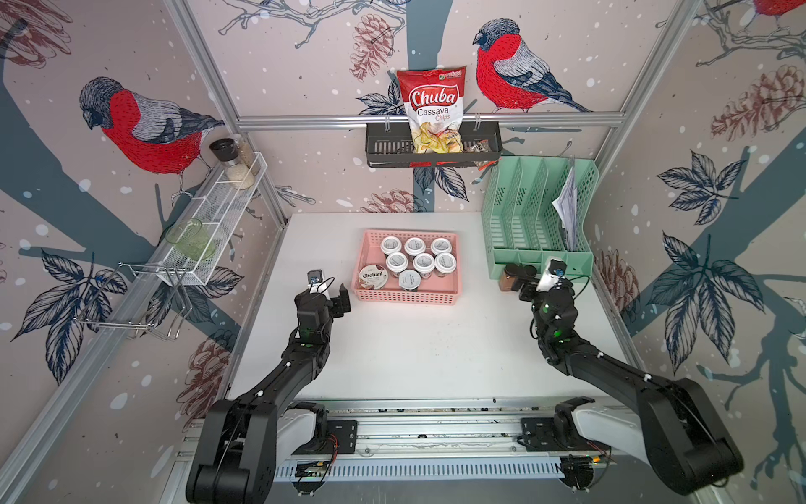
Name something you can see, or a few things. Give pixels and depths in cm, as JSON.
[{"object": "Chobani yogurt cup", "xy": [373, 276], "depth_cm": 99.3}, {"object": "pink plastic basket", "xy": [396, 266], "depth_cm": 99.7}, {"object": "black lid spice jar", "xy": [226, 149], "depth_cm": 79.6}, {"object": "green glass cup", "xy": [189, 235], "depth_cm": 70.3}, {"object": "wire rack hanger", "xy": [154, 300], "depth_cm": 68.5}]
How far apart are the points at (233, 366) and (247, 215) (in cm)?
49.0
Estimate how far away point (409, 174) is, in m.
1.152
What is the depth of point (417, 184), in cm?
118.7
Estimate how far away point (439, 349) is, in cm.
89.5
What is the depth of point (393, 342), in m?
0.905
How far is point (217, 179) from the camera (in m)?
0.835
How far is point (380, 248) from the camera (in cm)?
104.8
